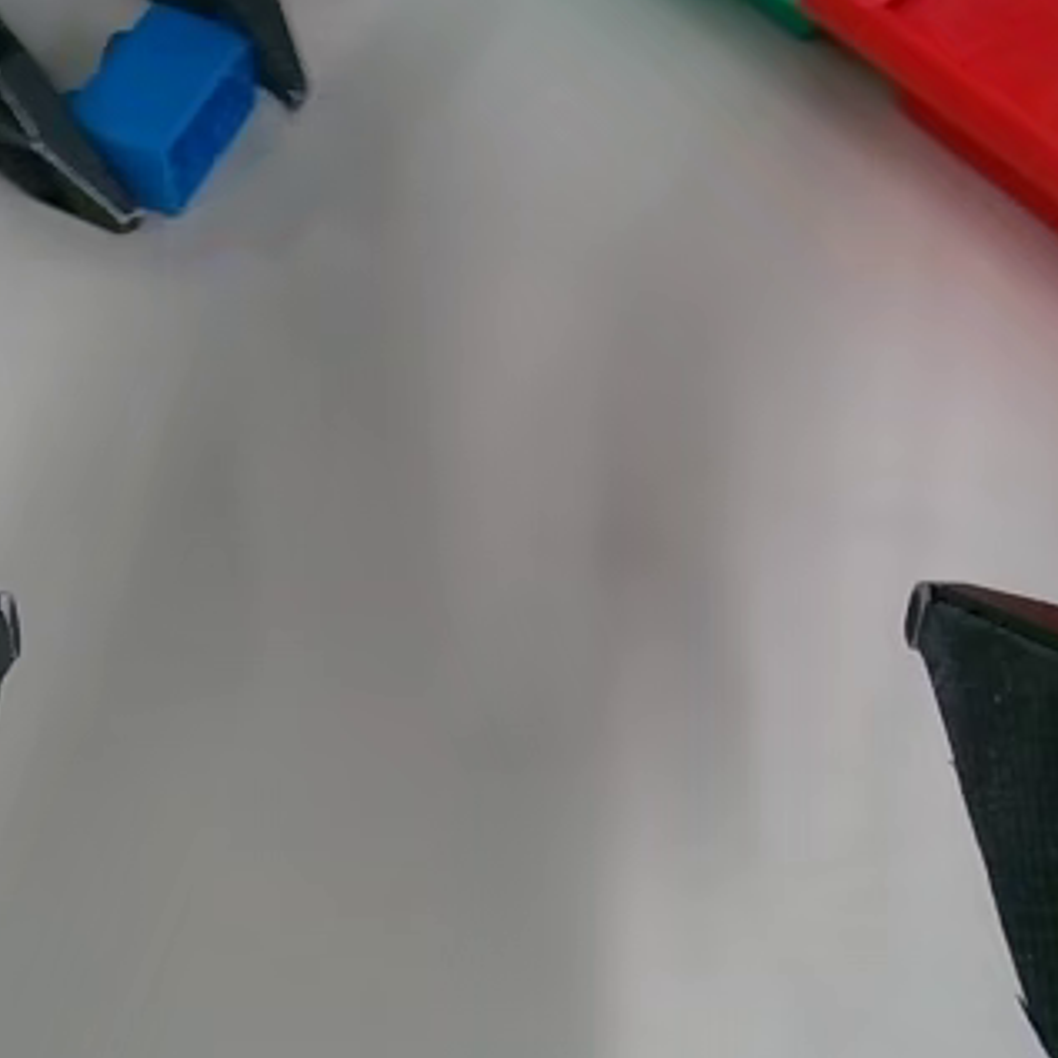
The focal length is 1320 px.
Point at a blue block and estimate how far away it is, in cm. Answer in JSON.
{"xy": [165, 108], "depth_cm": 20.4}
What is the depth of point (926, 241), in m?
0.227
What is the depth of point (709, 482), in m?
0.200
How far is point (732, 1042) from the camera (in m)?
0.158
